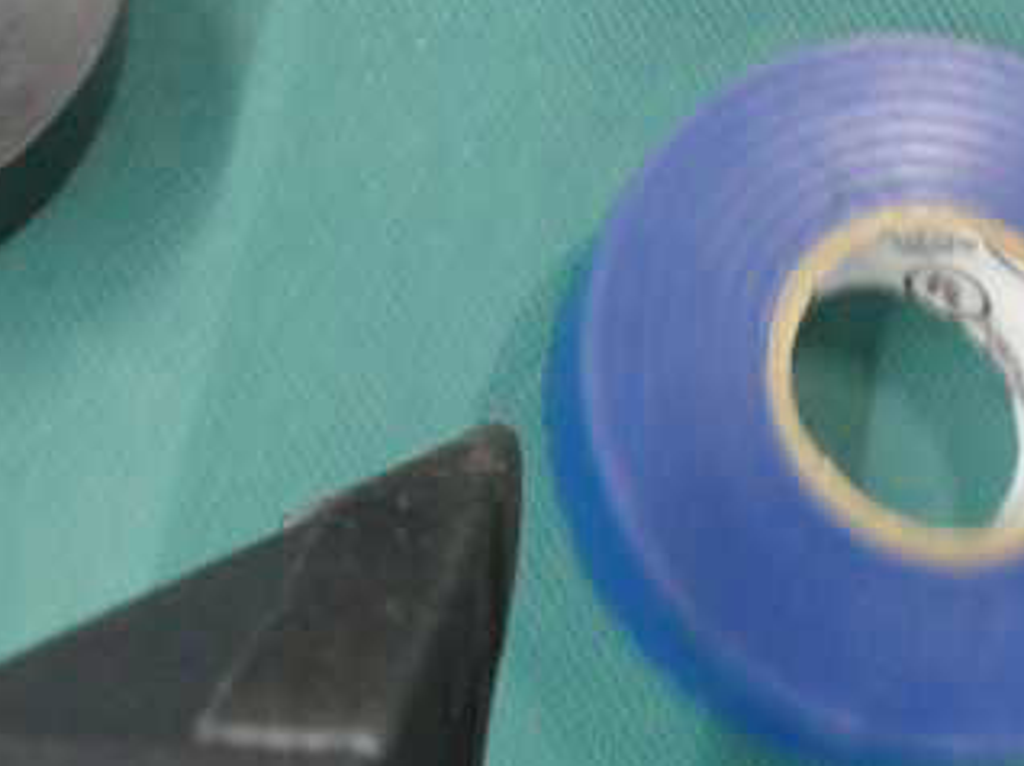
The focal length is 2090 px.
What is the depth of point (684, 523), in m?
0.20
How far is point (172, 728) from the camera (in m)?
0.09
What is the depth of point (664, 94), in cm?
23.1
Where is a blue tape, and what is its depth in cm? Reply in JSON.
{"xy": [835, 645], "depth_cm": 19.6}
